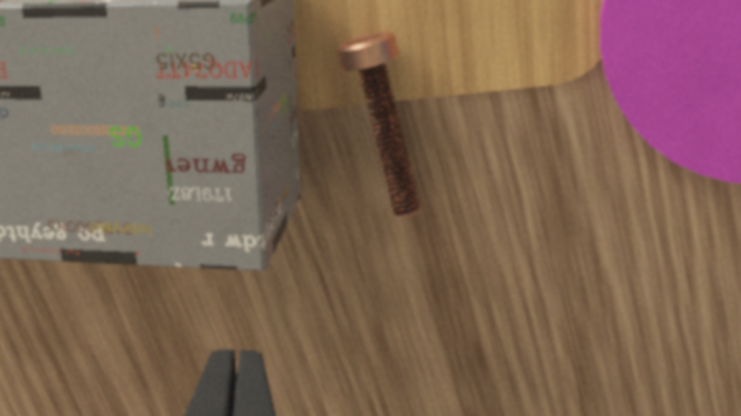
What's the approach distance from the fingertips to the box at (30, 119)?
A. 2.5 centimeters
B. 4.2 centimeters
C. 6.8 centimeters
C. 6.8 centimeters
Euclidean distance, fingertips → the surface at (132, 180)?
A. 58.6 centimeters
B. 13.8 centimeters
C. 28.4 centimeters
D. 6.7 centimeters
D. 6.7 centimeters
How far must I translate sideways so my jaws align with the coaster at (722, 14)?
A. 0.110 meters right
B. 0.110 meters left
A. 0.110 meters right
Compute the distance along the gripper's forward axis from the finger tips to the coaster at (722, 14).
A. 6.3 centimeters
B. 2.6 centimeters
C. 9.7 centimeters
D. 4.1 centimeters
C. 9.7 centimeters
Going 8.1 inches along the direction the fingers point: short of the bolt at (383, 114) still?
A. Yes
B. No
B. No
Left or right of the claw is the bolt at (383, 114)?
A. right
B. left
A. right
